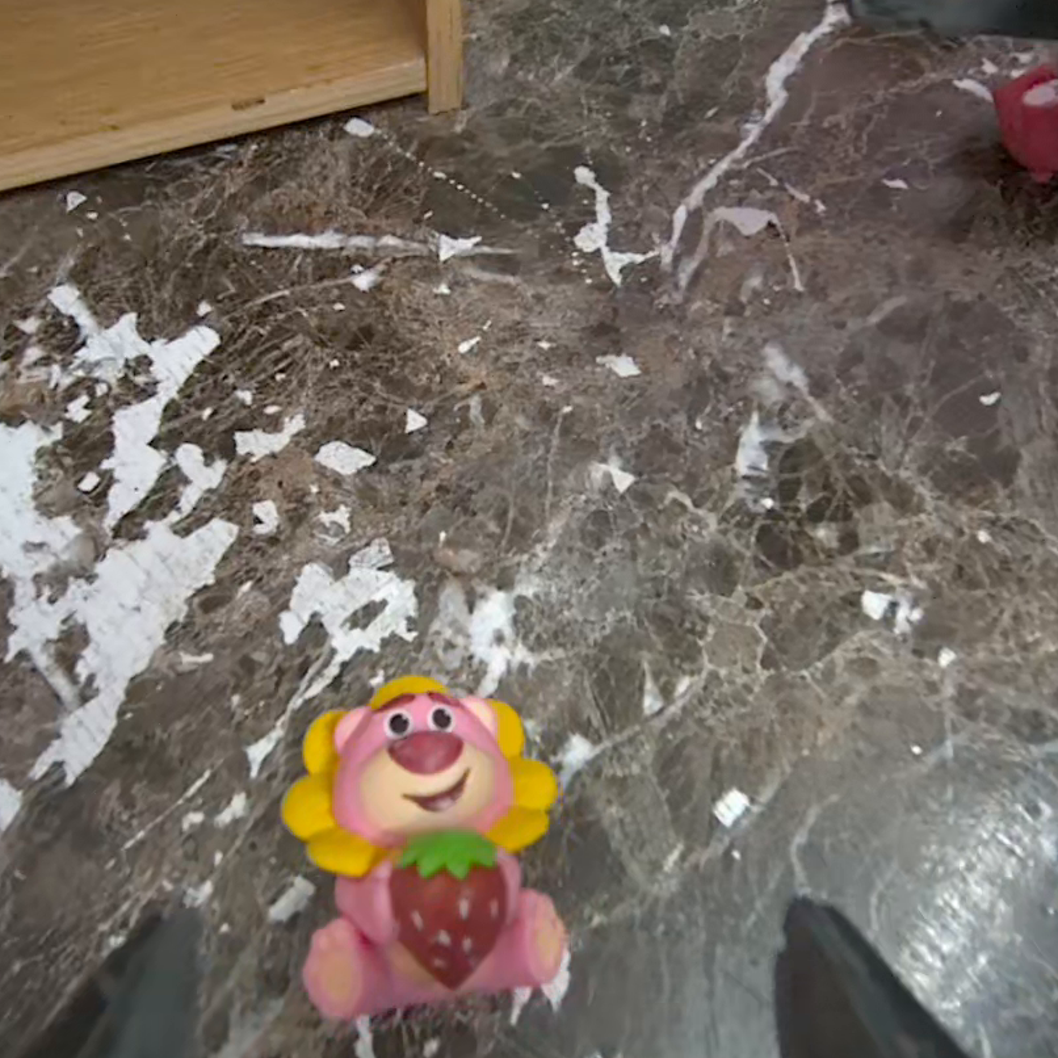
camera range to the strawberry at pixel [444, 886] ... 6.2 in
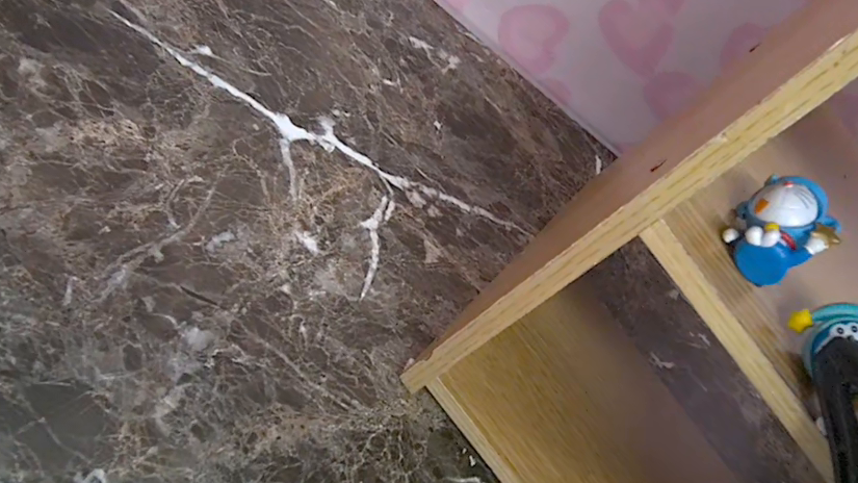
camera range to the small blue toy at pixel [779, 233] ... 10.5 in
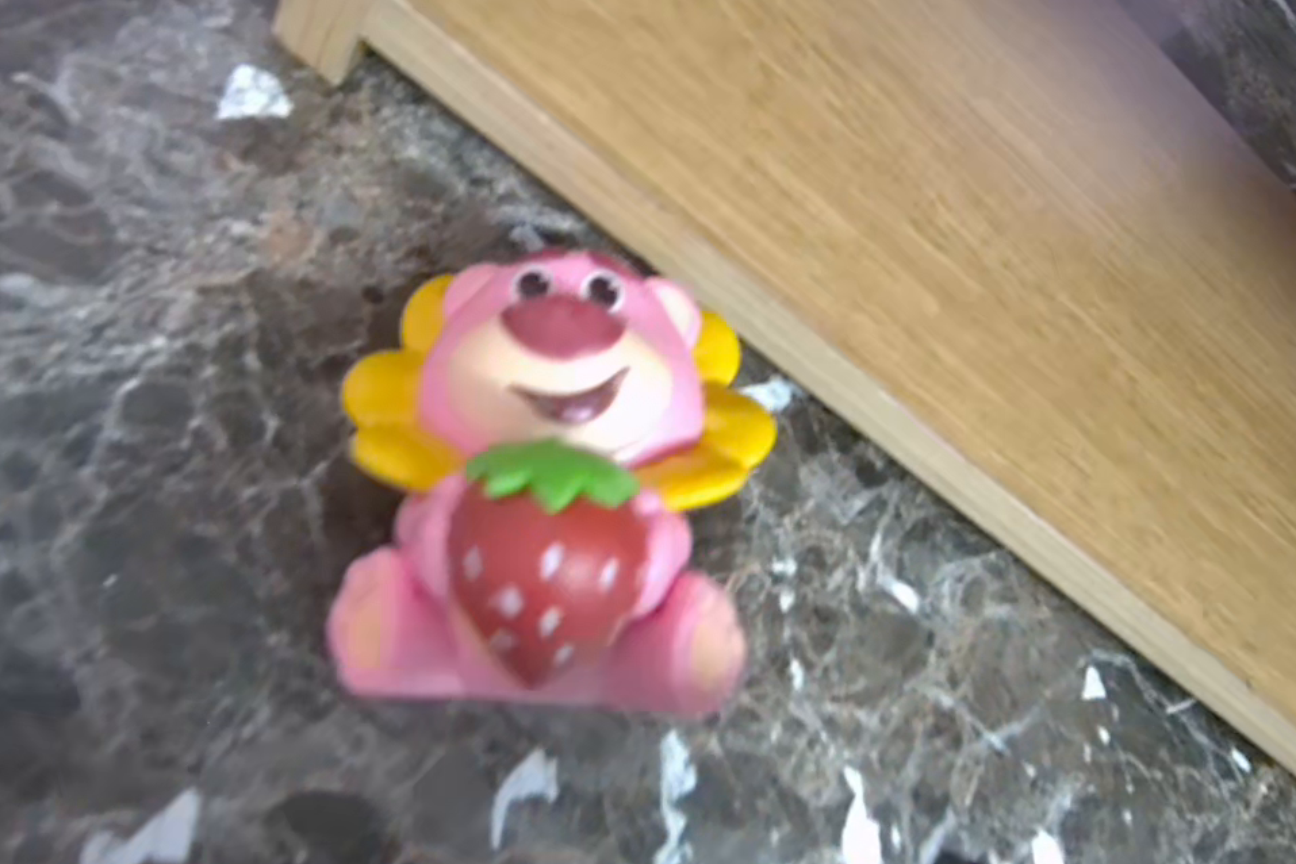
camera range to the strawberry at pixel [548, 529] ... 3.8 in
